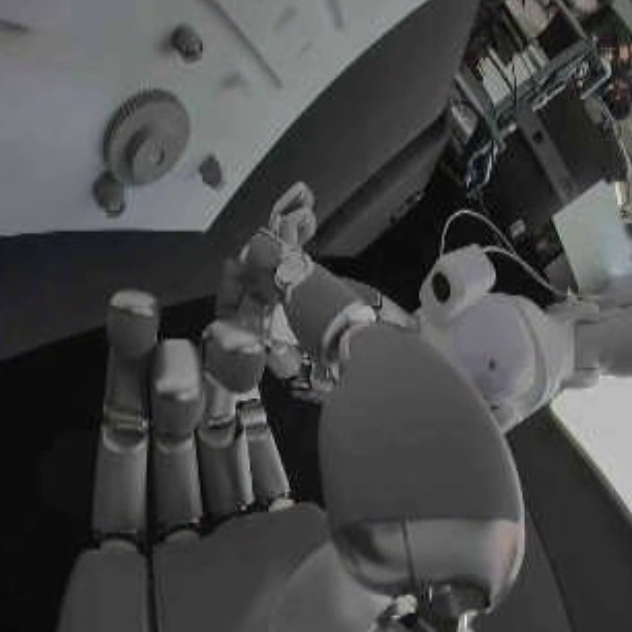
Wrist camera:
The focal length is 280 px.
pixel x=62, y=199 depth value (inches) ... 5.1
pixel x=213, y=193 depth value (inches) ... 10.9
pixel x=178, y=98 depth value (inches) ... 6.0
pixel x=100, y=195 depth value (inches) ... 5.8
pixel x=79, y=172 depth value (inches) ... 5.1
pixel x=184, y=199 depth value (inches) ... 9.7
